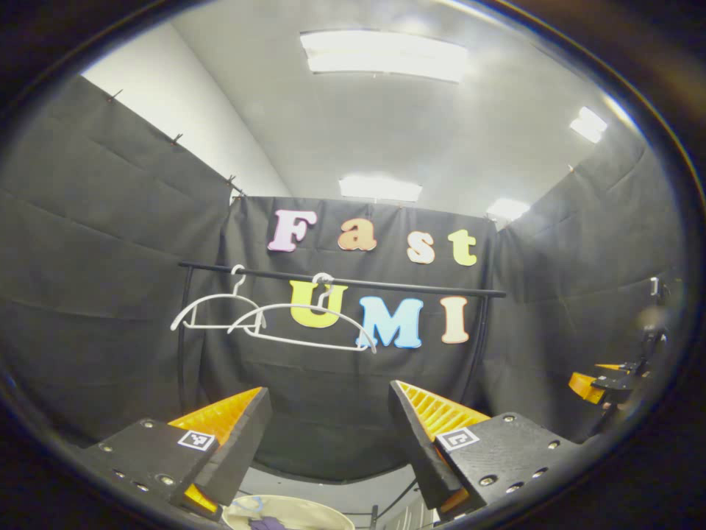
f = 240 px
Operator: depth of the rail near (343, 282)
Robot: 0.55 m.
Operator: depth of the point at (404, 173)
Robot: 3.00 m.
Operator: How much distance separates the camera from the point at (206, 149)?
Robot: 1.31 m.
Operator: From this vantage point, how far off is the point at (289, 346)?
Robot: 1.11 m.
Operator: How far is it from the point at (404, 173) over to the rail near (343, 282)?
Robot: 2.97 m.
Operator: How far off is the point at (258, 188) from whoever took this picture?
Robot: 2.37 m.
